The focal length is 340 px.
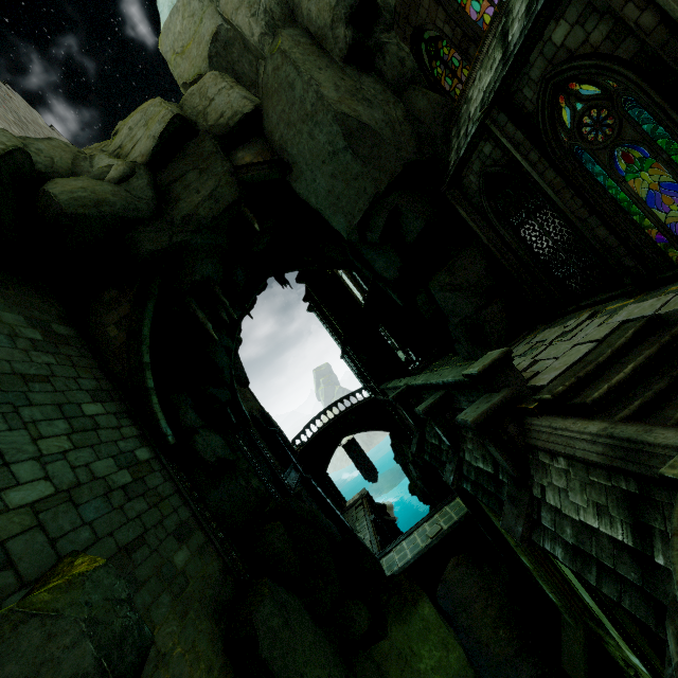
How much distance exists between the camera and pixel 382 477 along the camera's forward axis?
2746 inches

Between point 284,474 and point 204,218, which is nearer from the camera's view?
point 204,218

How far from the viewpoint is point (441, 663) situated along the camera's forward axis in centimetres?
1113

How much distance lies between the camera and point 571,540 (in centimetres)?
558

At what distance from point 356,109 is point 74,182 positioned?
9220 millimetres

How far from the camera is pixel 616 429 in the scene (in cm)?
478

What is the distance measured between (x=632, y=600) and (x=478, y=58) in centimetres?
1213

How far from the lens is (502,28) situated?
7.92 metres

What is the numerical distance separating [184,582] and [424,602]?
851 cm

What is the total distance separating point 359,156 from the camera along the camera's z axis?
11477 millimetres

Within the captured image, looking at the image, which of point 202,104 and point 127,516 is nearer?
point 127,516

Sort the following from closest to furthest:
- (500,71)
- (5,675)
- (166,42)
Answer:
(5,675) → (500,71) → (166,42)

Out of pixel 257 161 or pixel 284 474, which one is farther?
pixel 284 474

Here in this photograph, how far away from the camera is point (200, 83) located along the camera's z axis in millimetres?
12797

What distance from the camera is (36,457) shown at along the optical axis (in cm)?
722

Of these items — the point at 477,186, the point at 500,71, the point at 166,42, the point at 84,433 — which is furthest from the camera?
the point at 166,42

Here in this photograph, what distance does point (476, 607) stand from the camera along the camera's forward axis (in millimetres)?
18891

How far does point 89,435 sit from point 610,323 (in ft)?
42.4

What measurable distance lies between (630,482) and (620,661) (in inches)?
344

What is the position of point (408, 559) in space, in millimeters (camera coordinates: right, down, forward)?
(3620, 11525, 17688)

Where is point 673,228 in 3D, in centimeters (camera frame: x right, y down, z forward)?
(1758, -582, 1783)

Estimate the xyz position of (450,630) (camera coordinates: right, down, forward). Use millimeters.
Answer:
(3892, 10163, 11805)

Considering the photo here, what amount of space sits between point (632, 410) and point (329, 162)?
11161 mm
